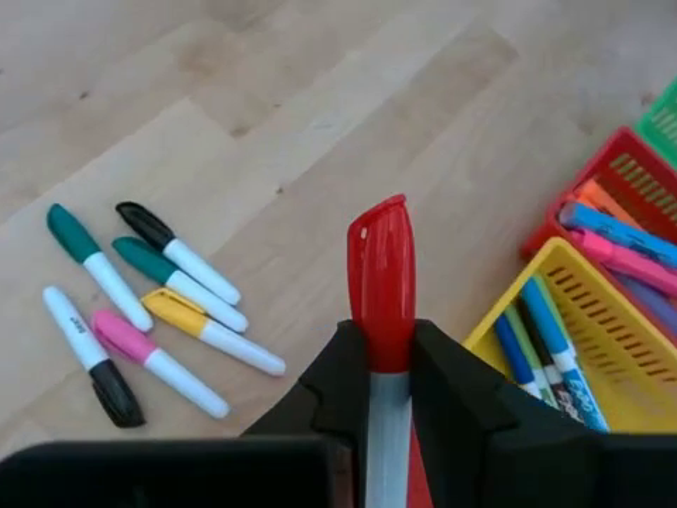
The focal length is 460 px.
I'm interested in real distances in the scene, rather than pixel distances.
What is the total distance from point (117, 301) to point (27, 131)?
12.5 centimetres

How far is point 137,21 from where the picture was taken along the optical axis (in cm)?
32.6

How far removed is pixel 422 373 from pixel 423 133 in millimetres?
301

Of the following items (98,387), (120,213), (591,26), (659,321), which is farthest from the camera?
(591,26)

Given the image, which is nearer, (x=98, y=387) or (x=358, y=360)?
(x=358, y=360)

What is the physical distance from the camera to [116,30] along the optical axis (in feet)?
1.05

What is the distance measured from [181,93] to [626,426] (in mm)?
377

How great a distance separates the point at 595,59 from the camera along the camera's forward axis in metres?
0.45

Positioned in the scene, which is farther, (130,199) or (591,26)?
(591,26)

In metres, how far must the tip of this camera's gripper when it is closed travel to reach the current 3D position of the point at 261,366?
0.17

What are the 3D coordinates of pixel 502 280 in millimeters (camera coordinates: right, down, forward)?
(119, 19, 330)

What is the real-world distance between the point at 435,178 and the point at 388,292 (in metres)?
0.26

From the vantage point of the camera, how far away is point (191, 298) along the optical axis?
26.3cm

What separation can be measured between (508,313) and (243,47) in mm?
269

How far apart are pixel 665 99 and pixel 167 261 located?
1.245ft

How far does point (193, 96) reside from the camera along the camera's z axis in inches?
12.48

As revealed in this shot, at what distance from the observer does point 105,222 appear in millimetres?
273

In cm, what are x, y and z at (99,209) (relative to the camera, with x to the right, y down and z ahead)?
(-14.4, -2.7, 27.5)

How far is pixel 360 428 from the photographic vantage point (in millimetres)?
63

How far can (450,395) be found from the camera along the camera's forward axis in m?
0.07

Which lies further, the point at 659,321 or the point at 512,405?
the point at 659,321

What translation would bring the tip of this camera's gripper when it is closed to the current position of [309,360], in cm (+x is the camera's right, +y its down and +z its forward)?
(-2.8, 4.4, 16.7)

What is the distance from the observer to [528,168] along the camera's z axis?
14.69 inches

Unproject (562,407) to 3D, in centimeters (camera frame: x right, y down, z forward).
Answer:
(14.0, 9.6, 28.3)

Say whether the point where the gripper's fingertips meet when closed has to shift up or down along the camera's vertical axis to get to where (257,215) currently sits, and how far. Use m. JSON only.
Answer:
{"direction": "up", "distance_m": 0.045}

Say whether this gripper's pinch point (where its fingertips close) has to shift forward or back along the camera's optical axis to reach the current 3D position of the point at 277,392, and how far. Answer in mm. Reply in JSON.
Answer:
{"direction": "forward", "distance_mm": 156}

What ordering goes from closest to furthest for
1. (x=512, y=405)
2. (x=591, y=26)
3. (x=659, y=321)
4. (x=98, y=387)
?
1. (x=512, y=405)
2. (x=98, y=387)
3. (x=659, y=321)
4. (x=591, y=26)
